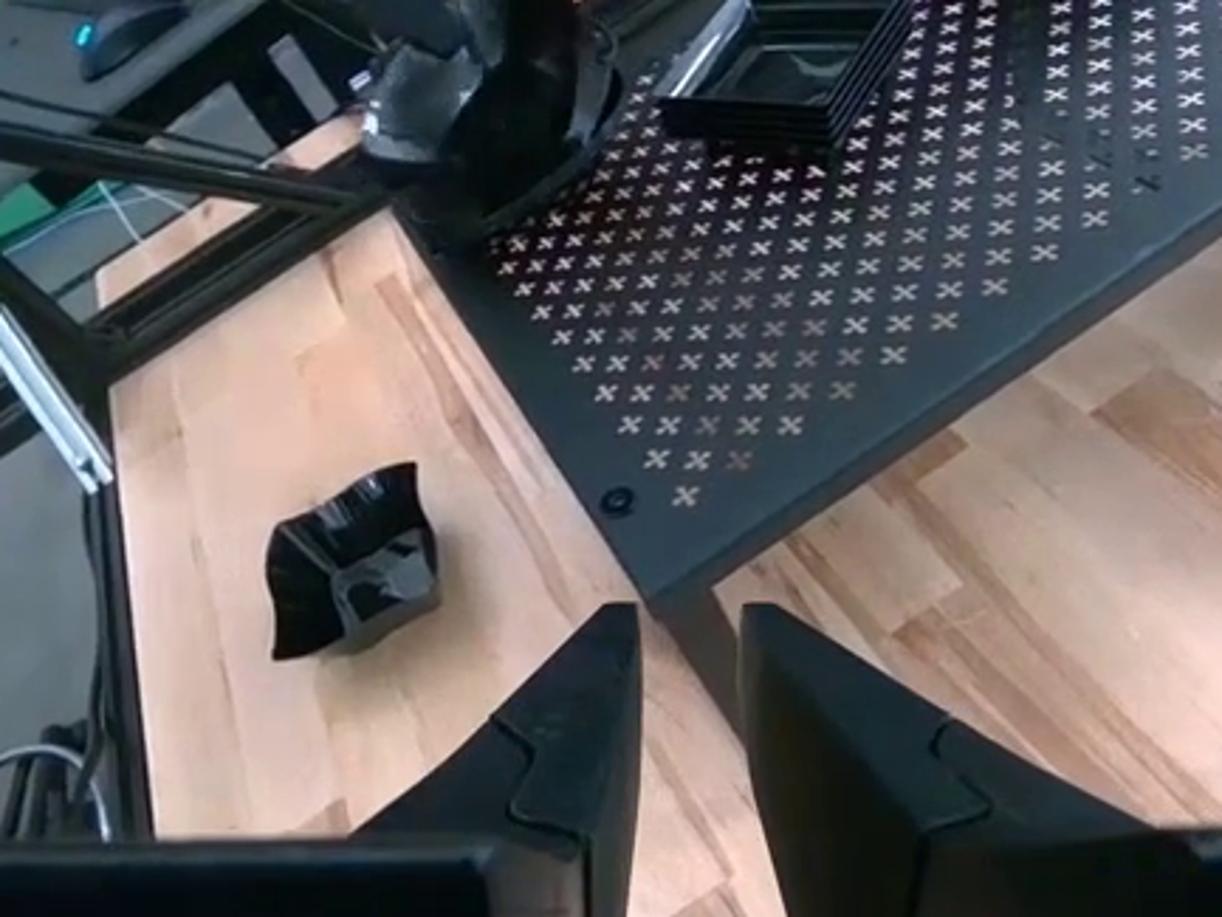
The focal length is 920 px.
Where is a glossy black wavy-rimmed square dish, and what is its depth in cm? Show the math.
Position in the image: (354, 551)
Edges: (265, 570), (436, 550)
Size in the image = sqrt((436 - 265)**2 + (570 - 550)**2) = 172 px
True size ~ 8.3 cm
Distance = focal length * true size / size in the image = 920 * 8.3 / 172 = 44.4 cm
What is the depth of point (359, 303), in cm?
62.5
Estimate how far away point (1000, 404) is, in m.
0.39
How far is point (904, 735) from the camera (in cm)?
7.1
